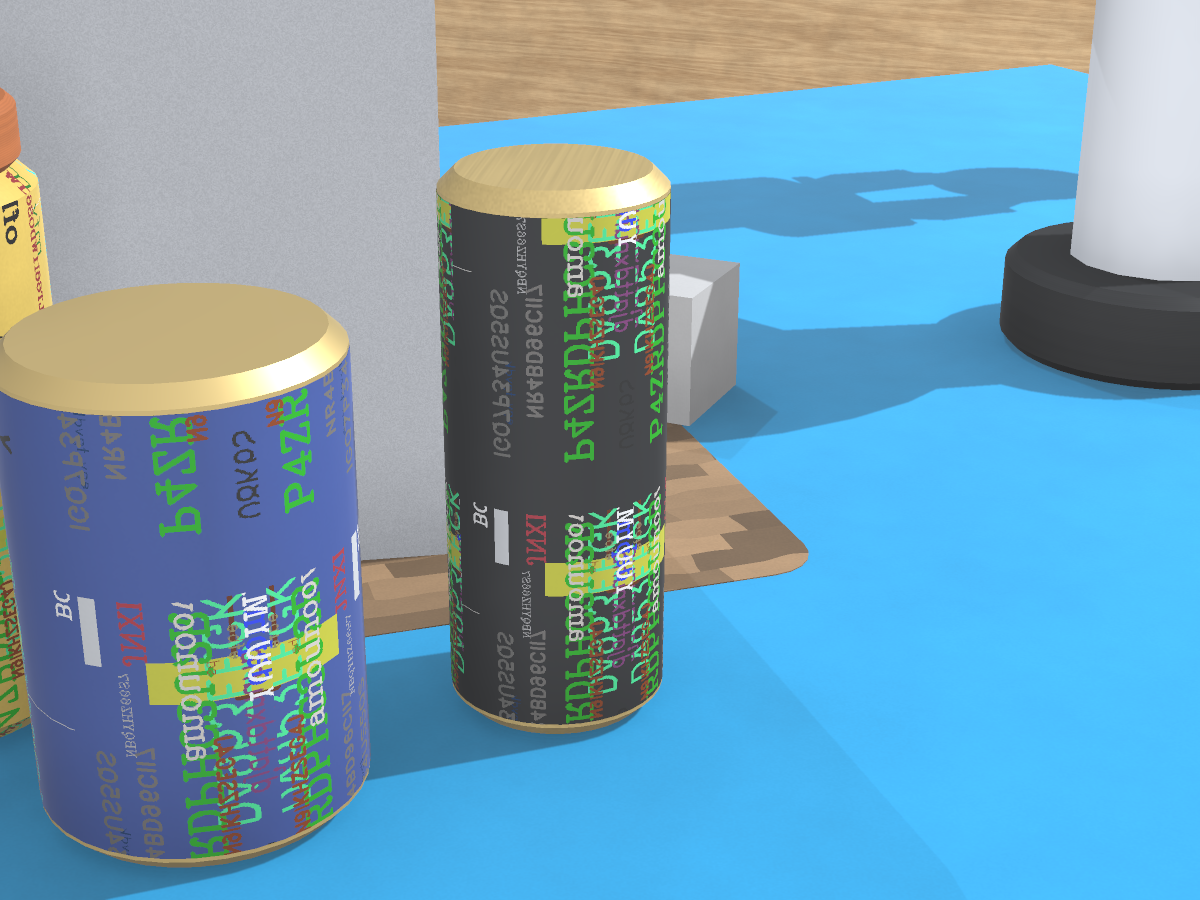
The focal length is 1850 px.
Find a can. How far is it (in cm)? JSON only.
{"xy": [555, 430], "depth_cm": 41.2}
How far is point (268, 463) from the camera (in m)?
0.36
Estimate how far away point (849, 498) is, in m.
0.58
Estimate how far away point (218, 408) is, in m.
0.35
